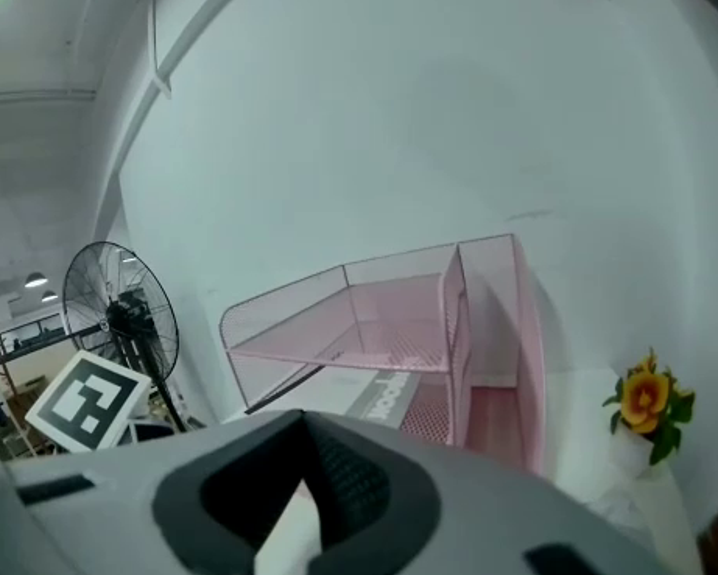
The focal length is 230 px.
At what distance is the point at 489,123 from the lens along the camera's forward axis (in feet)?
1.195

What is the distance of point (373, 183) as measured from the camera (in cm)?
48.0

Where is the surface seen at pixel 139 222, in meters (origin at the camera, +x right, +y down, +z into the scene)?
(-1.344, -0.437, 1.060)

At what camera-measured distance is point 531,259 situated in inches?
15.40

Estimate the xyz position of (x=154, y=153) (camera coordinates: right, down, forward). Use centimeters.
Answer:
(-99.4, -70.8, 82.9)

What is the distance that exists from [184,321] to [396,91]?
129.9 cm

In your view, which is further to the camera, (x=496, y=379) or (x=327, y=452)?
(x=496, y=379)

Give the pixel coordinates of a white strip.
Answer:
(285, 555)

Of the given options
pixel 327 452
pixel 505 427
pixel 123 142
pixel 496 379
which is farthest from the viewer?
pixel 123 142

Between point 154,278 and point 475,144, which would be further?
point 154,278

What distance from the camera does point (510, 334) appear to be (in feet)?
1.380

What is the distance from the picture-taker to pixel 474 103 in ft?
1.193

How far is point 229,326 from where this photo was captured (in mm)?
236

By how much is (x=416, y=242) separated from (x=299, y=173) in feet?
1.079

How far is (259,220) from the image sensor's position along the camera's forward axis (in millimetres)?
633

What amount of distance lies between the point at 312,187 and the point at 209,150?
1.587ft

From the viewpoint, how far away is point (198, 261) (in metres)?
0.821

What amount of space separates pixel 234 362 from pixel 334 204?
412 mm
